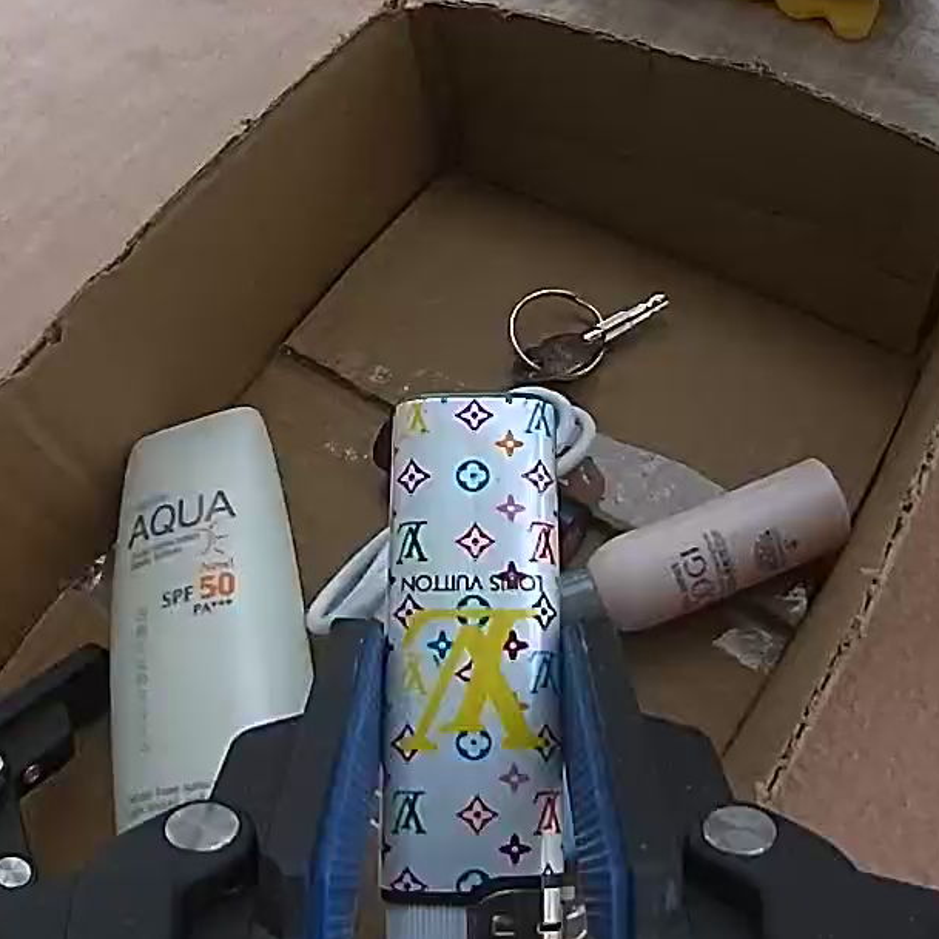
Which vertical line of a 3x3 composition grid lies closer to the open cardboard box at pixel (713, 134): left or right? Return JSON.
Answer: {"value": "right"}
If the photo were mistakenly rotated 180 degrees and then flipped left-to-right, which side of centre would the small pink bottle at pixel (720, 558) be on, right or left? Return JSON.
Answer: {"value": "right"}
